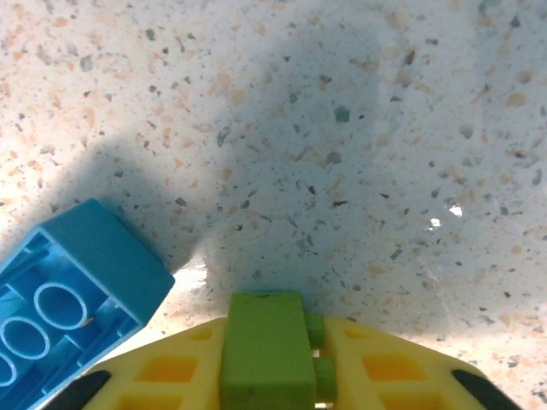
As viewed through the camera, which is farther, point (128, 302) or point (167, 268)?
point (167, 268)

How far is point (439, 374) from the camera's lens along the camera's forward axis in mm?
61

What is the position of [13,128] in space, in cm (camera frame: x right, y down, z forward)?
(-6.8, -2.0, 8.9)

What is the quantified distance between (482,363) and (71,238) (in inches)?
4.47

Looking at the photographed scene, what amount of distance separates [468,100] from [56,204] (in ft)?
0.35

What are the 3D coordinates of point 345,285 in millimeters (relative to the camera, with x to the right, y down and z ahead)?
(20, 22, 93)

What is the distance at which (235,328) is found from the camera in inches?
3.18

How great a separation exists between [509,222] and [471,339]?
0.04 meters

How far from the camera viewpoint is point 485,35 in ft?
0.23

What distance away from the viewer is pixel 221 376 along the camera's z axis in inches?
2.61

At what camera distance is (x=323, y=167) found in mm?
83

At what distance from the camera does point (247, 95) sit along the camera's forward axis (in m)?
0.08

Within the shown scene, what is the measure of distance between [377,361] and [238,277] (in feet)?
0.14

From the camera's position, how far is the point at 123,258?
8.4 cm

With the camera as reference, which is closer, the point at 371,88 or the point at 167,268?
the point at 371,88

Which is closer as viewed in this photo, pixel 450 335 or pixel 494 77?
pixel 494 77

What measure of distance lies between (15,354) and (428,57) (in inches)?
4.89

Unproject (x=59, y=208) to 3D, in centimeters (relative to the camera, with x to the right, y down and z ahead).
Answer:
(-6.0, 0.1, 9.5)

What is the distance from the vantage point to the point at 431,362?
0.07 m

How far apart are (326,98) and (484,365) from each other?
88mm

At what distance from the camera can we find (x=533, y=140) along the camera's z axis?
0.07 metres
